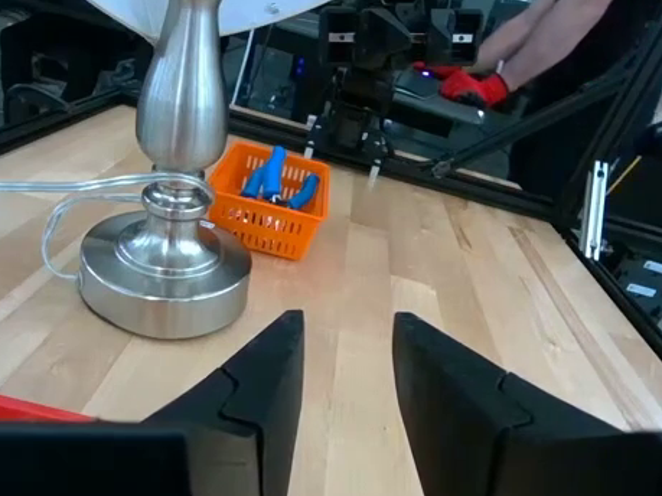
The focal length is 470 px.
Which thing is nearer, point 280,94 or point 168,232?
point 168,232

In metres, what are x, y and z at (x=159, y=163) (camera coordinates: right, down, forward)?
(-0.112, -0.055, 0.296)

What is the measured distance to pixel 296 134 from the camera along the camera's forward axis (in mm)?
778

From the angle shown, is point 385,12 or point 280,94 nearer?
point 385,12

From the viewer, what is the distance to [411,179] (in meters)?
0.767

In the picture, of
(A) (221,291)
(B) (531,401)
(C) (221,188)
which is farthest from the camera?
(C) (221,188)

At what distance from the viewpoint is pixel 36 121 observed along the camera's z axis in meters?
0.554

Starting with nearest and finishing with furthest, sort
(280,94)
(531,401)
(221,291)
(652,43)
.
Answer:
1. (531,401)
2. (221,291)
3. (652,43)
4. (280,94)

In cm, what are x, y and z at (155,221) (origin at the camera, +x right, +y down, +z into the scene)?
(-12.4, -1.9, 32.2)

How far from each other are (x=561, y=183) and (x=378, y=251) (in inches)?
17.07

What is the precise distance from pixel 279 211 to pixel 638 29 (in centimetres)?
62.9

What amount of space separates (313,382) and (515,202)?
57.6 centimetres

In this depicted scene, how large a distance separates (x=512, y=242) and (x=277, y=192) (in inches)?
14.06

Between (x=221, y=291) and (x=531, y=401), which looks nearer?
(x=531, y=401)

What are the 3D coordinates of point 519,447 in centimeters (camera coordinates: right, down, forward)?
(2.2, 2.3, 5.6)

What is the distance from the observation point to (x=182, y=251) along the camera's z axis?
0.327m

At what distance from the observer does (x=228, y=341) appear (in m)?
0.335

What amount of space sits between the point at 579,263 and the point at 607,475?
2.295ft

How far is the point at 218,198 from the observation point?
16.37 inches

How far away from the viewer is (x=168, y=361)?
30.3cm

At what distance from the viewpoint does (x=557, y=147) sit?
79.6 cm

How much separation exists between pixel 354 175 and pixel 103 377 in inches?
20.43

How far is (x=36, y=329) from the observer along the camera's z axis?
0.293m
